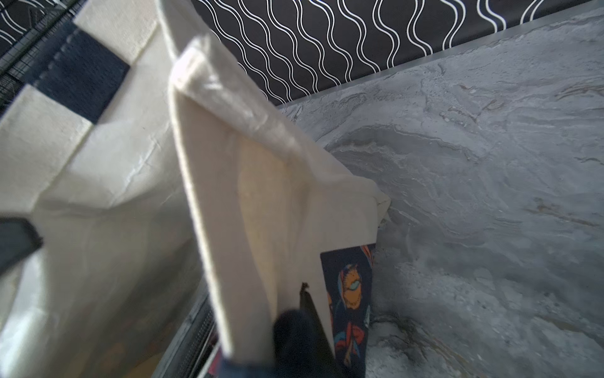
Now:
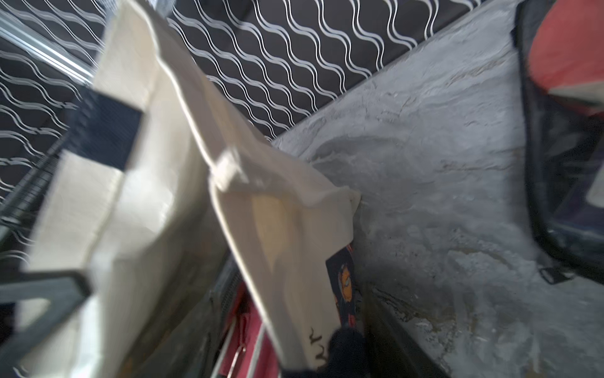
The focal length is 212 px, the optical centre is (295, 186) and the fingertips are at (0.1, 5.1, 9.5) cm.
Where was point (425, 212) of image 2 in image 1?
[504, 258]
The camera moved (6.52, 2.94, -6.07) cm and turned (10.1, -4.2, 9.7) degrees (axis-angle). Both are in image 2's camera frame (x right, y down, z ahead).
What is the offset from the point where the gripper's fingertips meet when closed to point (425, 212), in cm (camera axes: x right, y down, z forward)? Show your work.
In image 1: (504, 258)
Lens distortion: small
Without the rotation = (504, 258) rotated by (-10.1, 4.2, -9.7) degrees = (568, 266)
Disparity in x = 568 − 425 = 143 px
Pixels from centre = 568 − 295 = 273 px
Depth = (focal length × move right − pixels from centre × move ahead) / disparity = (212 × 6.52 − 273 × (-6.07)) / 143 = (1382.24 − (-1657.11)) / 143 = 3039.35 / 143 = 21.3 cm
Right of the camera ≈ 13.2 cm
Down from the camera ≈ 2.5 cm
From the fingertips = (right, down, depth) − fingertips = (13.2, 2.5, 21.3) − (0.1, 5.1, 9.5) = (13.1, -2.6, 11.8) cm
Between the fingers? no
